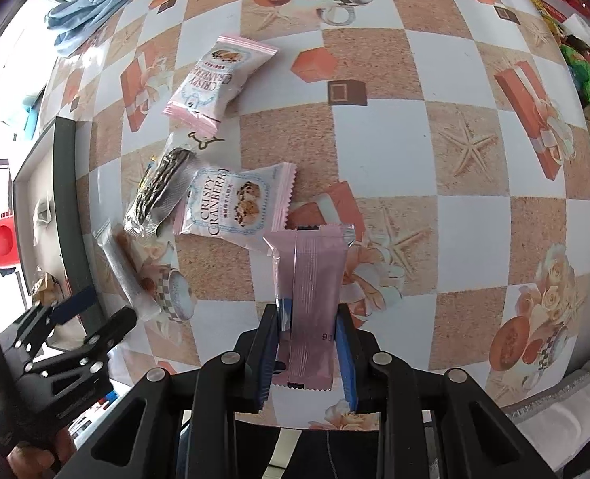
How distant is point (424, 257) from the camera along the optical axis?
0.531 ft

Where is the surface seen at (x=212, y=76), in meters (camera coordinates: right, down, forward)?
(-0.066, -0.130, 0.160)

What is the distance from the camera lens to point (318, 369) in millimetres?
106

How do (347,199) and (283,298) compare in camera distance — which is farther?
(347,199)

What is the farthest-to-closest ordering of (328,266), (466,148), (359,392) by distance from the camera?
(466,148) > (328,266) > (359,392)

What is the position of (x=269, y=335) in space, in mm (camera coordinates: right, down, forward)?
(-10, 37, 91)

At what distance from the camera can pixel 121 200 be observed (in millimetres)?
207

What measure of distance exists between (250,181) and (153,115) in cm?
13.4

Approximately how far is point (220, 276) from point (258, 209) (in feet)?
0.215

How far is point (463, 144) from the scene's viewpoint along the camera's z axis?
14.4 centimetres

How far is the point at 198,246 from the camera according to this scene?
193 millimetres

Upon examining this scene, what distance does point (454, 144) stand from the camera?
0.479 ft

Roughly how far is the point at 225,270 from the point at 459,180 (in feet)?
0.634

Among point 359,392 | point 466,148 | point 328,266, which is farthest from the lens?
point 466,148

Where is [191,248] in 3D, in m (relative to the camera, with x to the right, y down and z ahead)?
(-0.086, 0.008, 0.195)

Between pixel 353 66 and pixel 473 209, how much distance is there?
14.0 centimetres

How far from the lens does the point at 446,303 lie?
0.533ft

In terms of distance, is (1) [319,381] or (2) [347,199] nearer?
(1) [319,381]

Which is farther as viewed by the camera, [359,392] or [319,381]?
[319,381]

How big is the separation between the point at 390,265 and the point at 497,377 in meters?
0.181

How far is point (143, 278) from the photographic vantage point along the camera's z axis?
211 mm

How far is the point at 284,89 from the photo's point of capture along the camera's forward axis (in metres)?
0.163

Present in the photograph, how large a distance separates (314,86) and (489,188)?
0.154 meters
